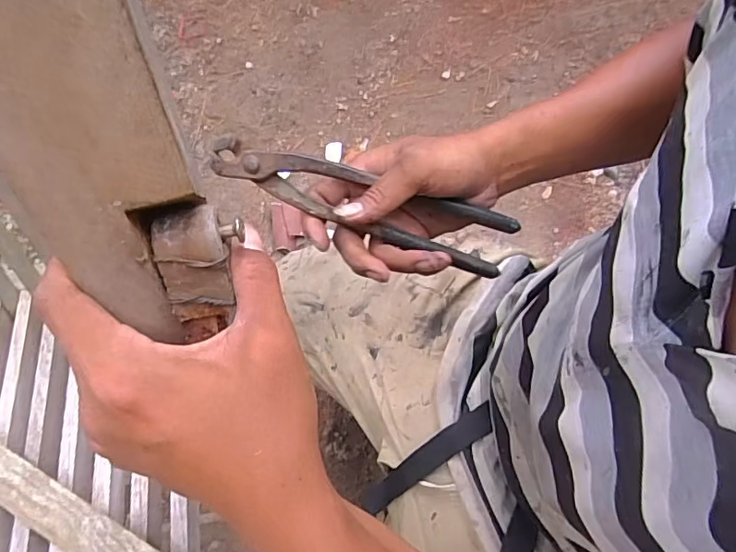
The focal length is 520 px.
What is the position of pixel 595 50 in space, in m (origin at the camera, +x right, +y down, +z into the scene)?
(0.515, -0.513, 1.204)

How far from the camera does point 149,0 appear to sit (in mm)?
1335

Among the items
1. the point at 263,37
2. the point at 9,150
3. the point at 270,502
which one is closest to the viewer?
the point at 9,150

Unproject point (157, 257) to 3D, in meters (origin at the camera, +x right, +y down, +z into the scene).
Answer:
(-0.088, -0.008, 0.211)

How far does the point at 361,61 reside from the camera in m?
1.21

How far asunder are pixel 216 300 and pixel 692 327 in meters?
0.22

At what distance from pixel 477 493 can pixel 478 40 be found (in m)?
1.08

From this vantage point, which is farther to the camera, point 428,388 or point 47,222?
point 428,388

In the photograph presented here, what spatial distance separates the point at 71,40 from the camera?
0.492ft

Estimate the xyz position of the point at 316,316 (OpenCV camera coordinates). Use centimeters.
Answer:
(-6.5, 5.0, 63.5)

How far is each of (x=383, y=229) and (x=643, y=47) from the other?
26.1 cm

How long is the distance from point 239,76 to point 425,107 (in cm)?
43.8

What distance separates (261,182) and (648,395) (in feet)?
0.87

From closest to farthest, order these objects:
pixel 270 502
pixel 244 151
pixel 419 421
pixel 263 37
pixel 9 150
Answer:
pixel 9 150 → pixel 270 502 → pixel 244 151 → pixel 419 421 → pixel 263 37

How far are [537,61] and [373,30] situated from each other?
393 mm

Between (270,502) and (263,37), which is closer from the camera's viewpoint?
(270,502)

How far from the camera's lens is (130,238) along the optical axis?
20.2 cm

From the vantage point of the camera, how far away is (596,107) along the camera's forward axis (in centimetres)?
39.9

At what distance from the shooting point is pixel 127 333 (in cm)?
20.0

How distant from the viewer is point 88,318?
0.654 ft

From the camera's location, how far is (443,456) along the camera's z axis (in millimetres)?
500

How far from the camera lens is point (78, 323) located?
19.8 cm
